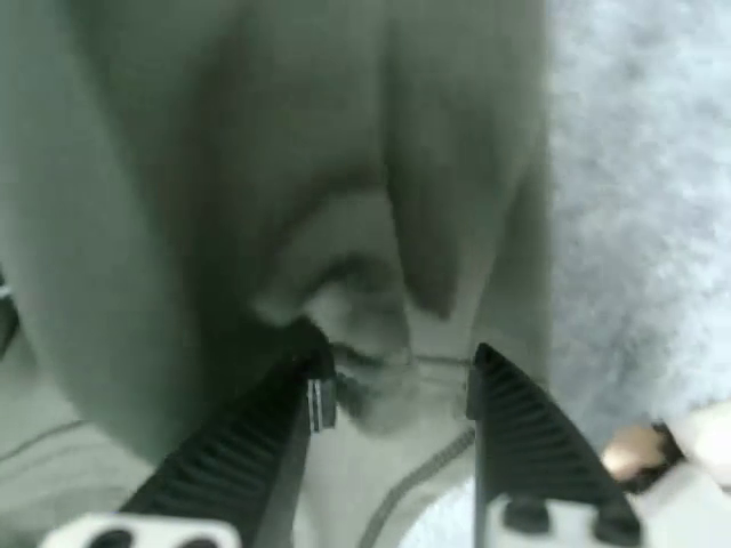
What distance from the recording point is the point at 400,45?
0.108 metres

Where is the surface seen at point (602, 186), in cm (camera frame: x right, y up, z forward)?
(6.1, 2.3, 13.3)

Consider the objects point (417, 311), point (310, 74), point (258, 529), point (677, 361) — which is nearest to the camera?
point (258, 529)

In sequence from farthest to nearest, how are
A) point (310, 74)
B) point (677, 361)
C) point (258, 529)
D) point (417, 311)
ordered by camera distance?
point (677, 361) → point (417, 311) → point (310, 74) → point (258, 529)

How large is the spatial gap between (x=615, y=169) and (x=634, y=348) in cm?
6.4

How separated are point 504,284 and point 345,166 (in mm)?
53

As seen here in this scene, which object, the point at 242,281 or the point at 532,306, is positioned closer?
the point at 242,281

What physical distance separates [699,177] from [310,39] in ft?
0.353

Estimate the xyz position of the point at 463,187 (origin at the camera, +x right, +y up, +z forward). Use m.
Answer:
(0.023, 0.021, 0.121)

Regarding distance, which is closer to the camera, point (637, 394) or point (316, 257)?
point (316, 257)

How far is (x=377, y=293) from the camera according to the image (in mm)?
131

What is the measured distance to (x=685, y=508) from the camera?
175 mm

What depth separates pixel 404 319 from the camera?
0.135 meters

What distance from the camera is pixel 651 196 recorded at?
137 mm

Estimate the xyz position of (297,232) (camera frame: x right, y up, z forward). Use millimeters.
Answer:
(-16, 10, 122)

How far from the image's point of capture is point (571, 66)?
116 mm

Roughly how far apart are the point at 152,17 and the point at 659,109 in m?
0.115

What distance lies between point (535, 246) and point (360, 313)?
0.163ft

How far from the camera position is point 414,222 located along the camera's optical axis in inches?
4.89

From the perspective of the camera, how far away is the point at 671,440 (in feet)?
0.640

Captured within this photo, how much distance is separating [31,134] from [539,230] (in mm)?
116

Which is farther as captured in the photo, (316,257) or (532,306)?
(532,306)

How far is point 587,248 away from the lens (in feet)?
0.464
